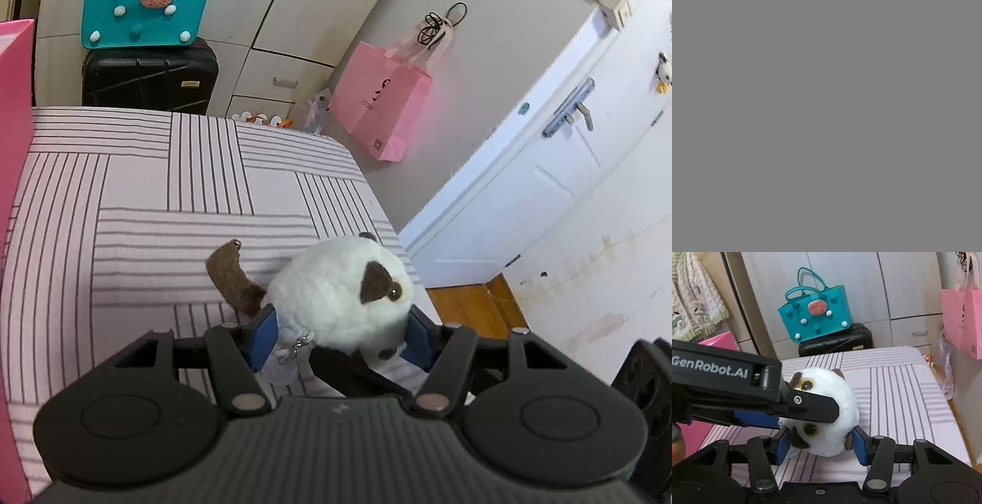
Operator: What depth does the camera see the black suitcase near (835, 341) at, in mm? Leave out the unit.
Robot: 853
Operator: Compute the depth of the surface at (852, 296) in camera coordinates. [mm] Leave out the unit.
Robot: 944
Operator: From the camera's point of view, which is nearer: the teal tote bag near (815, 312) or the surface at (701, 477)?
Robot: surface at (701, 477)
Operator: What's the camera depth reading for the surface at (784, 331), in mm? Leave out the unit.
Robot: 1065
